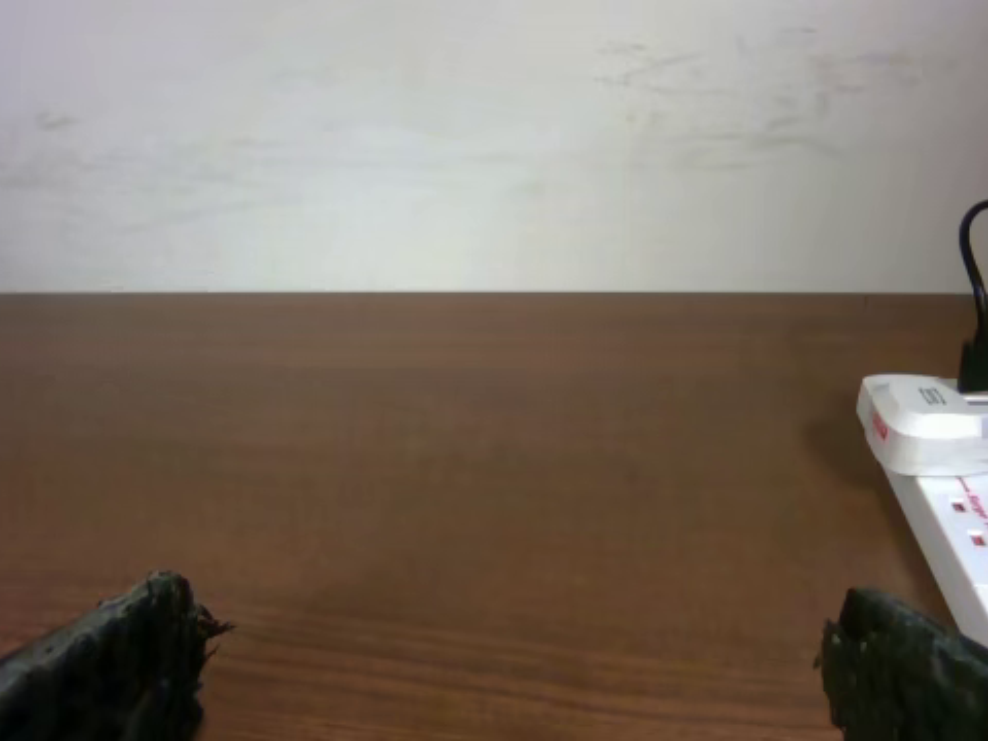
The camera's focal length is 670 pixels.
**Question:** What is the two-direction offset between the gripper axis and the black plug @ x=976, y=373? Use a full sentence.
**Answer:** The sideways and vertical offset from the gripper's axis to the black plug @ x=976, y=373 is 227 mm right and 69 mm down.

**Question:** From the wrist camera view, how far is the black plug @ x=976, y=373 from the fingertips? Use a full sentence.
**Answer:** The Euclidean distance from the gripper fingertips to the black plug @ x=976, y=373 is 331 mm.

